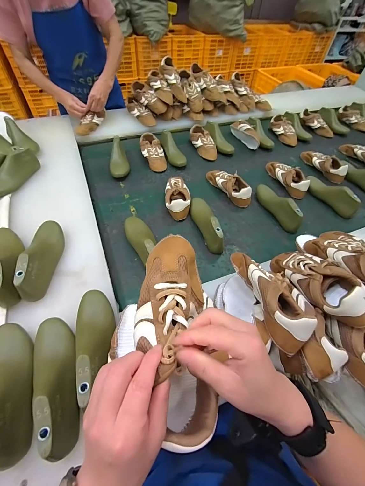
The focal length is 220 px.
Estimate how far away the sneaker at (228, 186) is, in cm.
85.5
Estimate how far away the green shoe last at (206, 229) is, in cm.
72.4
